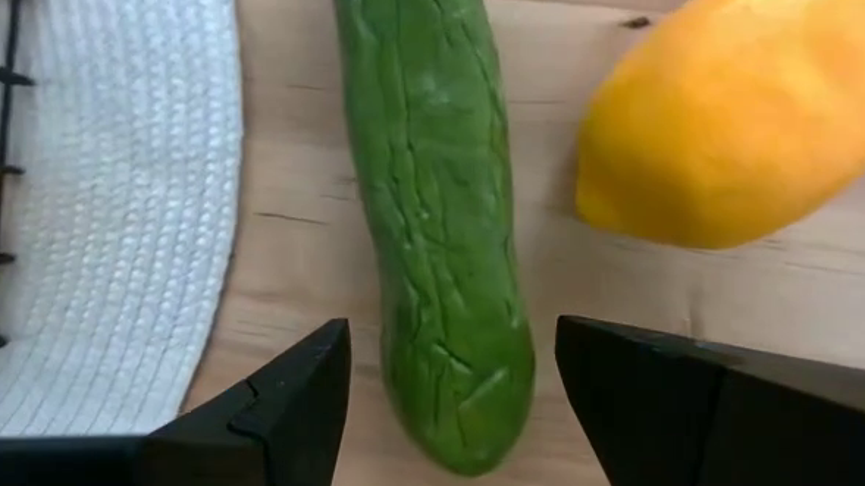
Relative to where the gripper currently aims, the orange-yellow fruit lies 4.5 centimeters to the right and 5.0 centimeters up.
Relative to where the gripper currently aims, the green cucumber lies 0.5 centimeters to the left and 3.1 centimeters up.
